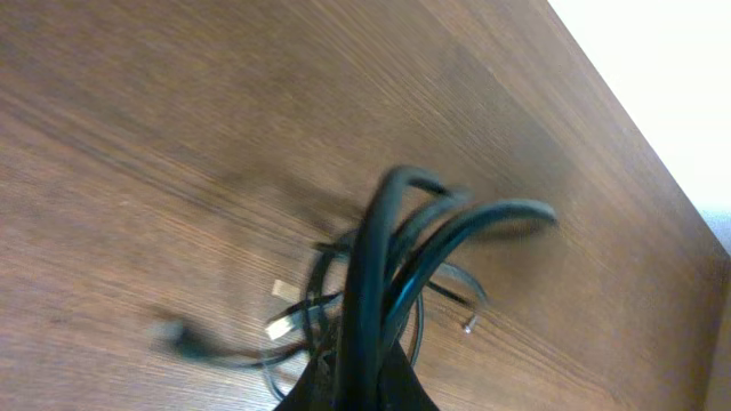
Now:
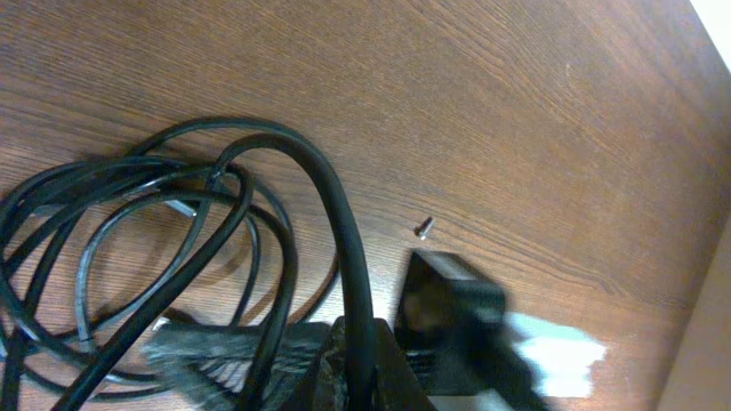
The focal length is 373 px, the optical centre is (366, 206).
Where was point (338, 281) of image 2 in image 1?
hidden
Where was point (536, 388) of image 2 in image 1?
moved
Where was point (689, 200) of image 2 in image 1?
[679, 319]
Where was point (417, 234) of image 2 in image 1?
[463, 327]
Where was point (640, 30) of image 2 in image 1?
[625, 178]
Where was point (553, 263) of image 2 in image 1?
[567, 365]
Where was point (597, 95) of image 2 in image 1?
[597, 225]
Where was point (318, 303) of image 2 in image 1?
hidden
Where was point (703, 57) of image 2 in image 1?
[674, 200]
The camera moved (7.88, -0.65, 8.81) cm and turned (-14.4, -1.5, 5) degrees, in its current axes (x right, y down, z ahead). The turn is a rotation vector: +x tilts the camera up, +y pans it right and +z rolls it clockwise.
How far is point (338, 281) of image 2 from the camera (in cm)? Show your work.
In image 1: hidden, so can't triangulate
Estimated depth ≈ 30.1 cm
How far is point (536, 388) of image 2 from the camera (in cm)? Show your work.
In image 1: it moved, so can't triangulate
Estimated depth ≈ 11.6 cm
